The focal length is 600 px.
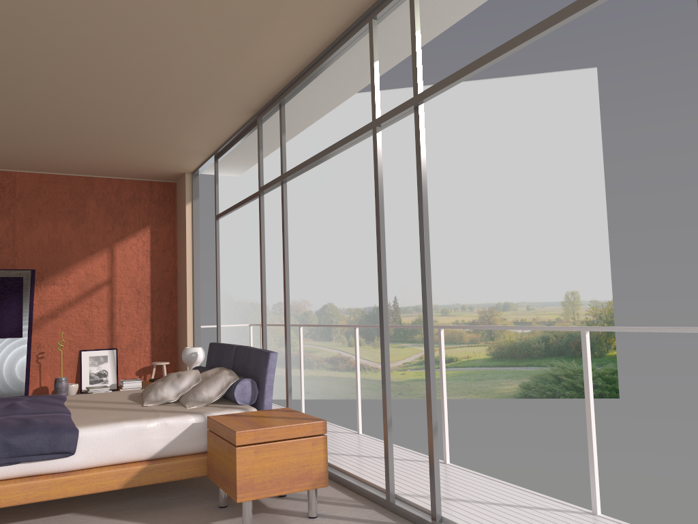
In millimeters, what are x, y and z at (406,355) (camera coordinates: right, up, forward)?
(2308, -3756, 24227)

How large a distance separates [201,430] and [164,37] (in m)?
2.71

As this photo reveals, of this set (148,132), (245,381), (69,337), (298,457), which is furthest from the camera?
(69,337)

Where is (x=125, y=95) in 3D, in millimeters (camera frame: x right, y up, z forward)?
(-1959, 1458, 5287)

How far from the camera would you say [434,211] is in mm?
24424

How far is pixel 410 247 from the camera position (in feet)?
80.4

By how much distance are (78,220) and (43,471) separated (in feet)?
17.0

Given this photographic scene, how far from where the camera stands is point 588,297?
75.3 ft

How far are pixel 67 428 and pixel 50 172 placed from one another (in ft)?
17.4

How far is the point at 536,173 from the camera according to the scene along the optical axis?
77.7 ft

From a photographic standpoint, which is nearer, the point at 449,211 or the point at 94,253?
the point at 94,253

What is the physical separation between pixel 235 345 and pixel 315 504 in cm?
185

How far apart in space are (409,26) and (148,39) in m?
1.83

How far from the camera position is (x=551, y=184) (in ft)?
77.2

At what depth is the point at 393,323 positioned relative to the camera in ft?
80.2

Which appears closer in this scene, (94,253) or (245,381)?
(245,381)

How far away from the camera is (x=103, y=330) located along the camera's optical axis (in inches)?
318

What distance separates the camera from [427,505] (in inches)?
138

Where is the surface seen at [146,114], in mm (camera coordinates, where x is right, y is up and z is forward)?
(-1939, 1416, 5800)

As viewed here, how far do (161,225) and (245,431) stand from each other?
18.9 ft

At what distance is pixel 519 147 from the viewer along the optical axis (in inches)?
942

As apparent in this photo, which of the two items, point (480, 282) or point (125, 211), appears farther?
point (480, 282)

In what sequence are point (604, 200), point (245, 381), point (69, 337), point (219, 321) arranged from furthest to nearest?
point (604, 200), point (69, 337), point (219, 321), point (245, 381)
